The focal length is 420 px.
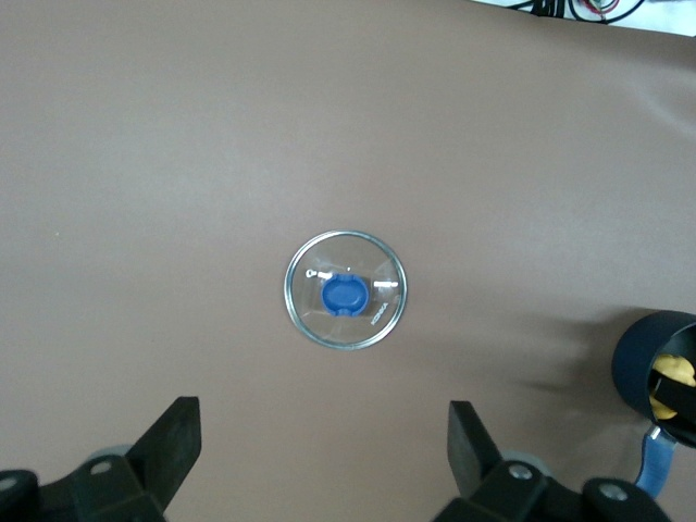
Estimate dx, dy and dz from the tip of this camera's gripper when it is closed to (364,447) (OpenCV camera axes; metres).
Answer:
(0.030, 0.209, 0.461)

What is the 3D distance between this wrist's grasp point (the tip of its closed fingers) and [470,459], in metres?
0.062

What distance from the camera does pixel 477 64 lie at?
23.01 inches

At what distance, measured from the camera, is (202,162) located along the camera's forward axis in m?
0.599

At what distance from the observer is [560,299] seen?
0.605m

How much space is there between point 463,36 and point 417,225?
27.0 centimetres

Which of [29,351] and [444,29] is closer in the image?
[444,29]

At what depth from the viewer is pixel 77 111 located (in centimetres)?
59.7

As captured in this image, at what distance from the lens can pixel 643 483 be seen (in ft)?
1.741

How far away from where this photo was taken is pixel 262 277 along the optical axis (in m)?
0.610

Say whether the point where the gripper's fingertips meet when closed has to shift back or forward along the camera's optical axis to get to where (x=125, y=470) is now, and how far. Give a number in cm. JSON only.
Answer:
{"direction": "back", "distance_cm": 6.1}

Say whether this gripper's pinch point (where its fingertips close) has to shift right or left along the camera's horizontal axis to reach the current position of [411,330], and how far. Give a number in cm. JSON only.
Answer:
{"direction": "right", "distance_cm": 9.8}

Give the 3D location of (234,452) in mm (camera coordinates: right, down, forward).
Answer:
(-176, 281, 630)

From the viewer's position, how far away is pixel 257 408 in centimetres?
62.4

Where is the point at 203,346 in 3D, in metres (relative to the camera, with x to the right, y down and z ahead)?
(-0.217, 0.119, 0.619)

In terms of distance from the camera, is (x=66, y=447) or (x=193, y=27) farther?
(x=66, y=447)

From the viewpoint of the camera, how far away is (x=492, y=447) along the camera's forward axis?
0.390 ft

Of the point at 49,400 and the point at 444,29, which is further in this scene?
the point at 49,400

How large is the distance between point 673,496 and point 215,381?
27.56 inches

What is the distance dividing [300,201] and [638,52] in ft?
1.686

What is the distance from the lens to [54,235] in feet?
2.001

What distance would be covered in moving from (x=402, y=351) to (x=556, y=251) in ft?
0.861

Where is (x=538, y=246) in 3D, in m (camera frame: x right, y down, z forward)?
(0.268, -0.028, 0.600)

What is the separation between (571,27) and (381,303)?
18.40 inches

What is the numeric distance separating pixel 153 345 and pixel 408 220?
41.6 cm
